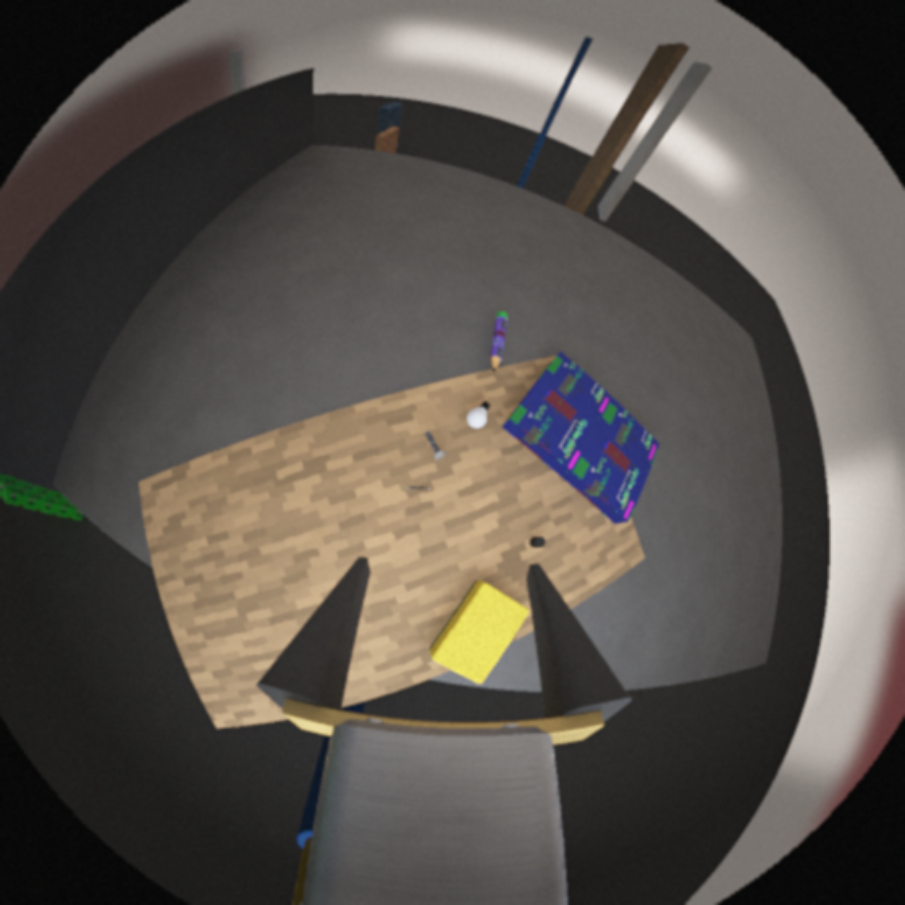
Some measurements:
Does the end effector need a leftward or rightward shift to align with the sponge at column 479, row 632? right
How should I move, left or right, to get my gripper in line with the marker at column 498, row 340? right
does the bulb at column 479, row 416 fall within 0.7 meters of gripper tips yes
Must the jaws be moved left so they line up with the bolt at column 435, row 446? yes
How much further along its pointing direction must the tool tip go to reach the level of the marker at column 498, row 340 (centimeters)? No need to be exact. 40
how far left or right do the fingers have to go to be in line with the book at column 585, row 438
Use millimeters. right: 185
